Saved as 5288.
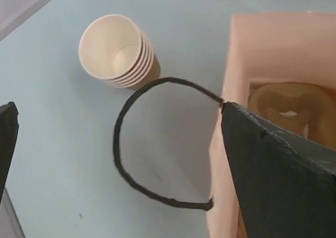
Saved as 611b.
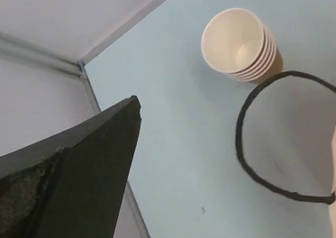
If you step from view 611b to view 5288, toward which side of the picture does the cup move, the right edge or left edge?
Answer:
left edge
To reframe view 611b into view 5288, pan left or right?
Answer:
right
